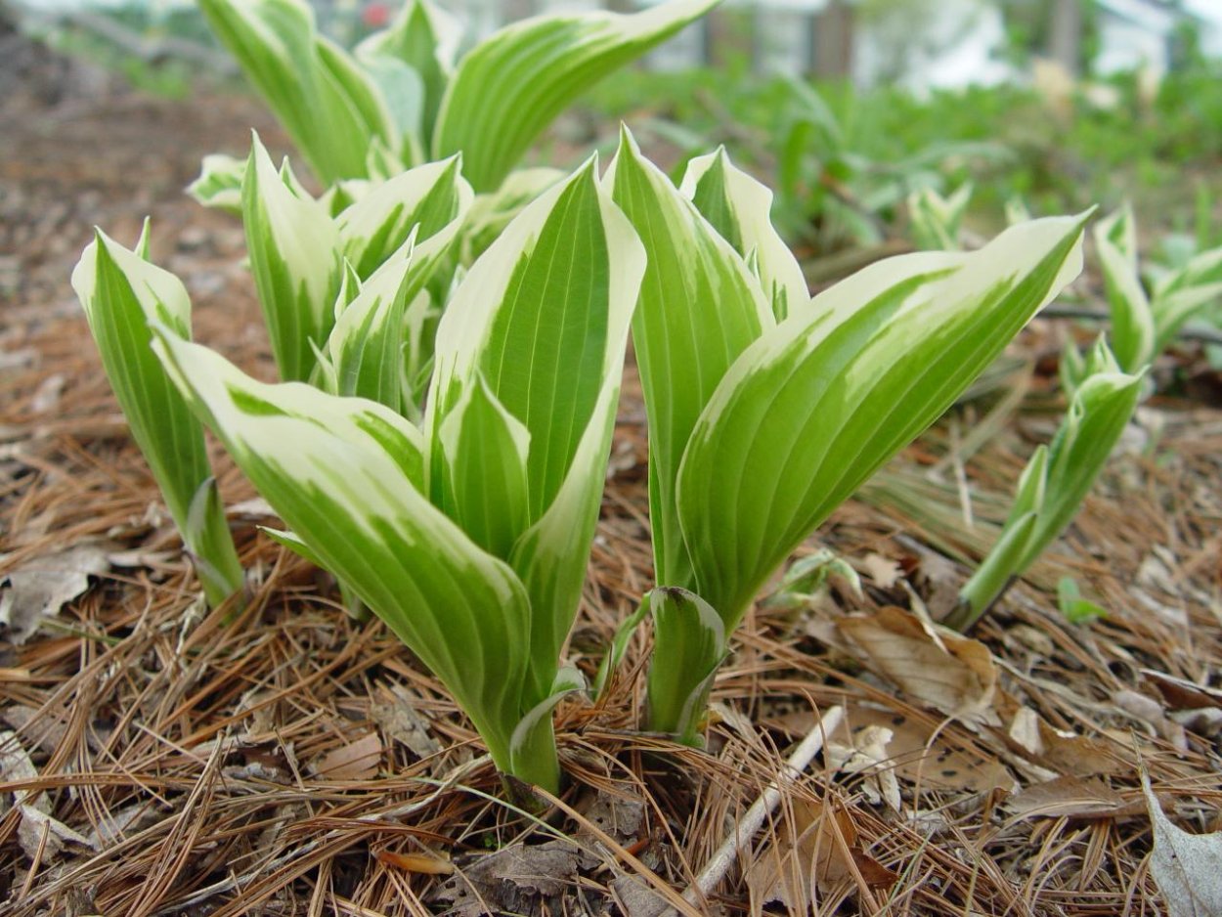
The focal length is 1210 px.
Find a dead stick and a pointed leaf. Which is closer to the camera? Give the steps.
Dead stick: at (762, 807), depth ≈ 31.0 cm
Pointed leaf: at (678, 329), depth ≈ 27.5 cm
Depths: 27.5 < 31.0
Answer: pointed leaf
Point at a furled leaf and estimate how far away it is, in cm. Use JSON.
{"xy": [546, 376], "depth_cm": 27.0}
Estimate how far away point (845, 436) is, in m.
0.261
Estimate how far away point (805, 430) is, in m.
0.261
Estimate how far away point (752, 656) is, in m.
0.384
